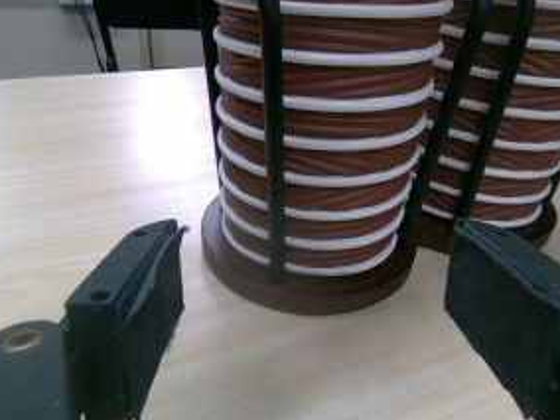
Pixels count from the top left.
Input: How far back from the lens is the surface at (97,127)? Report lengths in cm. Number only.
Output: 34.2
Input: How far back from the lens is the surface at (426,288)? Report lengths in cm. Number only.
Output: 20.0
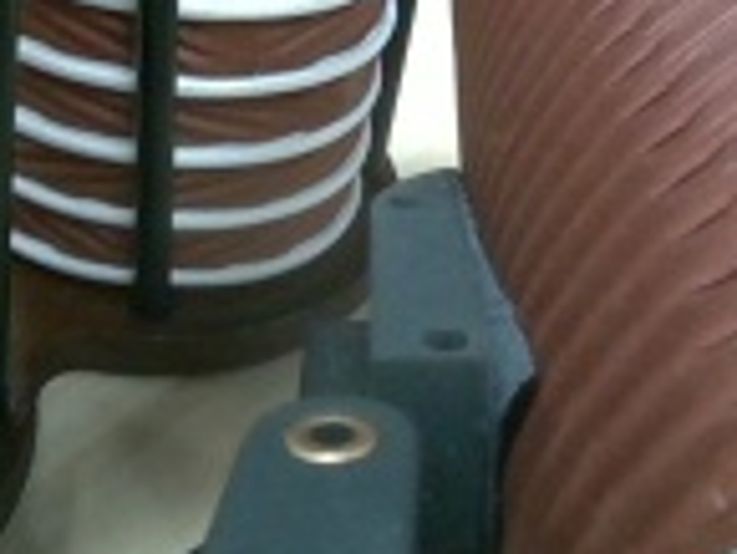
Input: How far back from the lens is the surface at (109,439)? Report lengths in cm. Number only.
Output: 20.2
Input: How far back from the lens is the surface at (714,160)? Report lengths in cm. Number only.
Output: 7.5
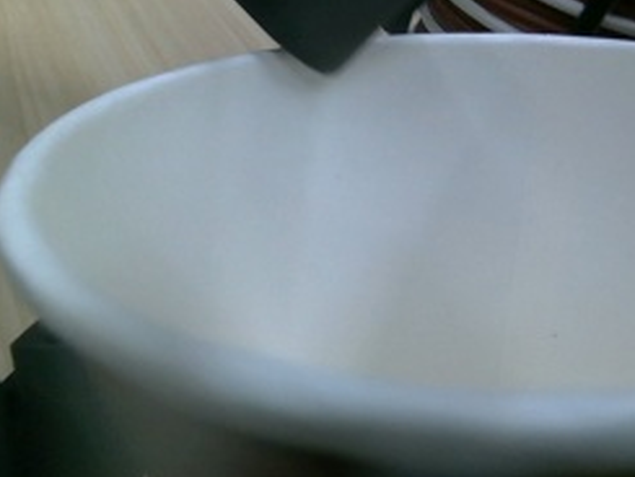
Input: How far back from the lens is the surface at (364,3)? Report lengths in cm. Number only.
Output: 7.9
Input: How far back from the lens is the surface at (182,34)? Report lengths in cm. Number only.
Output: 28.4
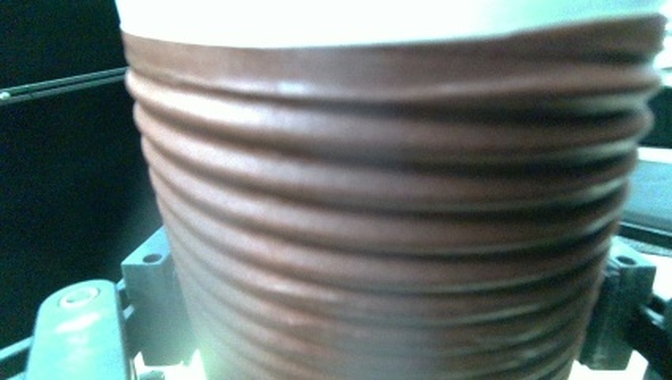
Input: How far back from the lens is the surface at (21,102)? Report lengths in cm. Number only.
Output: 97.7
Input: How far back from the lens is the surface at (61,49)? Report lengths in cm. Number only.
Output: 102.6
